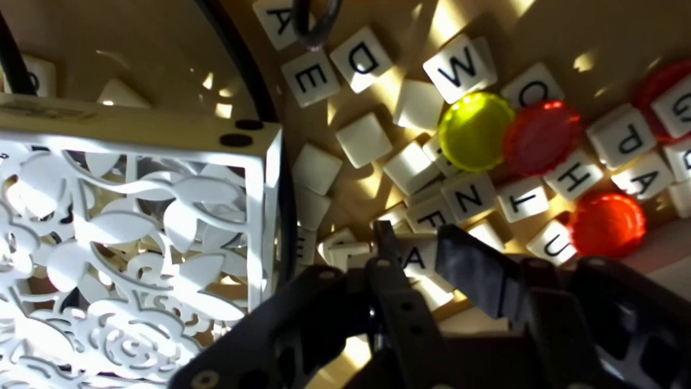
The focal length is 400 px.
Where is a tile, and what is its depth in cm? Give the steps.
Pixel: (360, 58)
Endpoints: (347, 39), (376, 79)
Span in pixels = sqrt((376 - 347)**2 + (79 - 39)**2) = 49 px
Physical span ~ 1.9 cm
Distance from the camera = focal length * physical span / span in pixels = 400 * 1.9 / 49 = 15.5 cm
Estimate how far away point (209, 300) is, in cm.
15.7
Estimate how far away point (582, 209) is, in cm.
17.1
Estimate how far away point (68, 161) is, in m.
0.13
